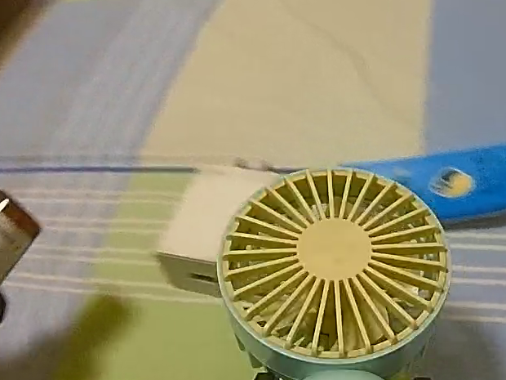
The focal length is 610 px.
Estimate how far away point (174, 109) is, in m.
0.33
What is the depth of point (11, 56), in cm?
38.6
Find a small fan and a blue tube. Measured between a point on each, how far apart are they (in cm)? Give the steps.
Small fan: pixel (334, 266), depth ≈ 14.3 cm
Blue tube: pixel (501, 178), depth ≈ 26.6 cm
Difference across the image ≈ 8.1 cm
Depth difference = 26.6 - 14.3 = 12.3 cm
Total distance = √(difference across the image² + depth difference²) = √(8.1² + 12.3²) = 14.7 cm
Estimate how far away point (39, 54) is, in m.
0.38
